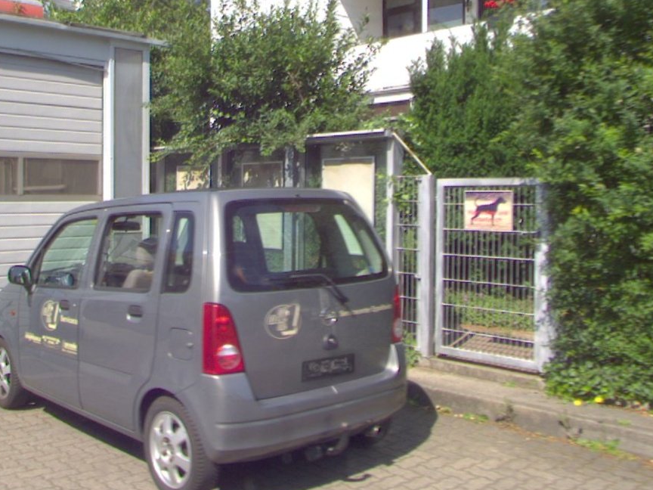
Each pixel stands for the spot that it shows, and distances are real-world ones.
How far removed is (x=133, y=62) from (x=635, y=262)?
18.5ft

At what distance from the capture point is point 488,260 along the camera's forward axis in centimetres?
812

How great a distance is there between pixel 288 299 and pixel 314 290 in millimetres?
239

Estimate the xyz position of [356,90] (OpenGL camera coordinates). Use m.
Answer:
(0.27, 1.49, -7.48)

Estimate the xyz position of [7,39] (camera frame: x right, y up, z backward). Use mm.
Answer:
(-3280, 2033, -7170)

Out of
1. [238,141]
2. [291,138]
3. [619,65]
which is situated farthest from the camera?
[238,141]

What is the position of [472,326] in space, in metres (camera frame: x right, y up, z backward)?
(1.48, -0.80, -8.15)

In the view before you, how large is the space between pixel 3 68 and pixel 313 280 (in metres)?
4.92

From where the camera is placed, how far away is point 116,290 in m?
4.41

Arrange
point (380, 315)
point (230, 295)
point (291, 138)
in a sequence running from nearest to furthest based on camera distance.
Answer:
point (230, 295)
point (380, 315)
point (291, 138)

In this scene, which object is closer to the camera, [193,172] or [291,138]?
[291,138]

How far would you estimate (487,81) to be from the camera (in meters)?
7.78

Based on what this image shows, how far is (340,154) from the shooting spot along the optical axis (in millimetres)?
7160

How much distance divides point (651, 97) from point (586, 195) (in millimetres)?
744

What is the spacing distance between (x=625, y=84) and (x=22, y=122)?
5.64m

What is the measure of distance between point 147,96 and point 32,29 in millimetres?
1570

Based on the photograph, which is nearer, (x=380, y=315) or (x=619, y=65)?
(x=380, y=315)

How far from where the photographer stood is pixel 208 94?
309 inches

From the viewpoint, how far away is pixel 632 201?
4.96 m

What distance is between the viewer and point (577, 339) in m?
5.60

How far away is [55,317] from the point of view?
4.77m

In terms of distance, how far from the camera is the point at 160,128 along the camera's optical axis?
33.4 ft
